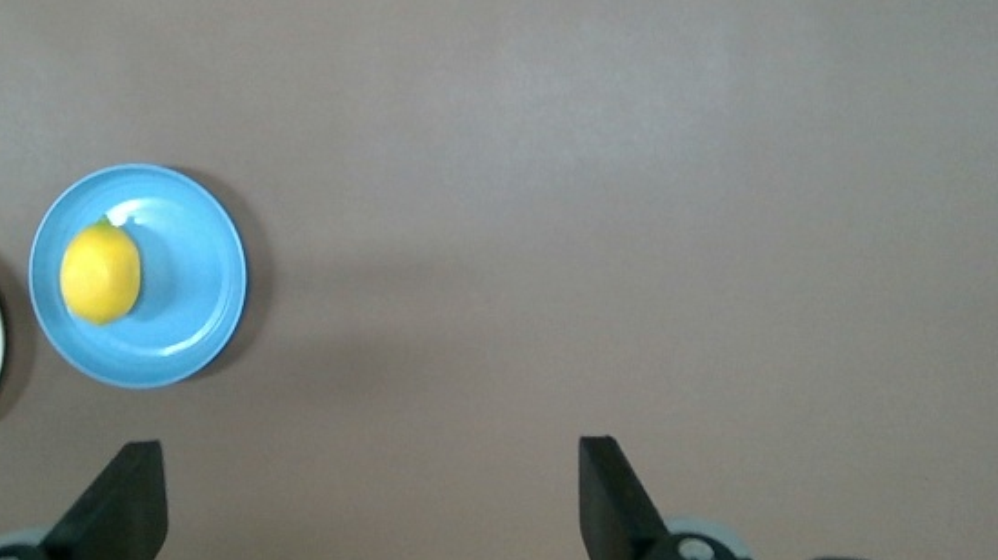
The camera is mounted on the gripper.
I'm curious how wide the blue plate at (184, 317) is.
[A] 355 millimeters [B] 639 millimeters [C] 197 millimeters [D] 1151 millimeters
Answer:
C
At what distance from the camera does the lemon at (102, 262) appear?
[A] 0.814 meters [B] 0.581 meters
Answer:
B
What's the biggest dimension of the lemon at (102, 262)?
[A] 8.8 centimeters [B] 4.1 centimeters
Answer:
A
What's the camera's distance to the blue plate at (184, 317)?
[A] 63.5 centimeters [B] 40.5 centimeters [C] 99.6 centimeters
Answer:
A
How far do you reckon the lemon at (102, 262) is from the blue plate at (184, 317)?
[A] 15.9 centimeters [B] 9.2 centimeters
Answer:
B
